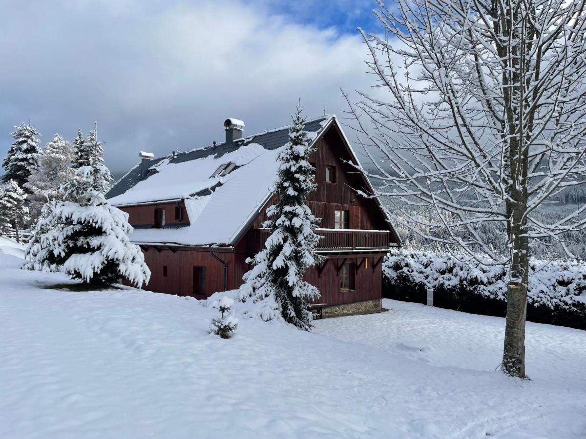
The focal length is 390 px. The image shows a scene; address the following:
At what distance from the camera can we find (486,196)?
316 inches

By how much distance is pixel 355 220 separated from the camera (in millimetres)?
21125

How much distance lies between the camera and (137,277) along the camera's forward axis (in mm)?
12875

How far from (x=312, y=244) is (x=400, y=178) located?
23.4ft

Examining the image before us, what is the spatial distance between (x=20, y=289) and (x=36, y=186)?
33.9 meters

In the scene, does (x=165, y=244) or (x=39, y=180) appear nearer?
(x=165, y=244)

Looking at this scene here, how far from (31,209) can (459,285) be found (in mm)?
43140

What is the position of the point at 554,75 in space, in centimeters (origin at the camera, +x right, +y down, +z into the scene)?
(406, -223, 613)

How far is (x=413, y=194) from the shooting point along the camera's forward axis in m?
6.72

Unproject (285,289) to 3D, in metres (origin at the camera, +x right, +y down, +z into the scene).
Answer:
(-0.25, 2.37, 13.24)

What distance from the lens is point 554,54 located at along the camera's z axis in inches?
257

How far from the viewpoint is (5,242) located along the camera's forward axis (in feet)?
123

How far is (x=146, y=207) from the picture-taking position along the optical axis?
2155cm

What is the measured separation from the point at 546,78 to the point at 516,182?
172 centimetres

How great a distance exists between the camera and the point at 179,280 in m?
18.8

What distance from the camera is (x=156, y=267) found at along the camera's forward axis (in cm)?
2042

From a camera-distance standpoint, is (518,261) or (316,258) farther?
(316,258)

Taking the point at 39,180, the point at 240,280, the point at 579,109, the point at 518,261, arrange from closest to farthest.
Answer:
1. the point at 579,109
2. the point at 518,261
3. the point at 240,280
4. the point at 39,180

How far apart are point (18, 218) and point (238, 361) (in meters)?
48.3

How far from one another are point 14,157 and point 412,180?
53452mm

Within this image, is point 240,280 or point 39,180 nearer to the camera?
point 240,280

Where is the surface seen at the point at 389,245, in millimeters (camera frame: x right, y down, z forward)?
(5695, 1535, 23172)

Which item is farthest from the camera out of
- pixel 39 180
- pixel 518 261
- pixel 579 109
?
pixel 39 180
